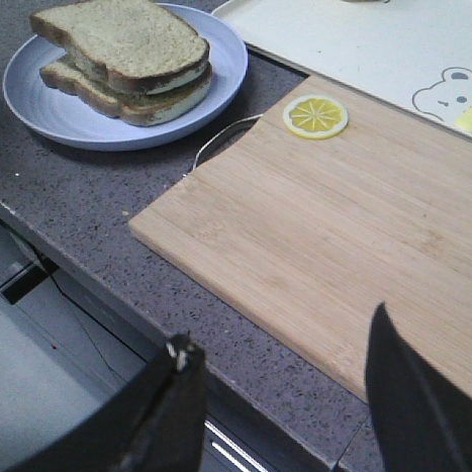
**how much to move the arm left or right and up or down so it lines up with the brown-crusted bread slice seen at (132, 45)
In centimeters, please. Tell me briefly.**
Approximately 12.9 centimetres left and 6.9 centimetres up.

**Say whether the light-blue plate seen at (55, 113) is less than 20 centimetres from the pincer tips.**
No

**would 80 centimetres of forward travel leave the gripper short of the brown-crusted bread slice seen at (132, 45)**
No

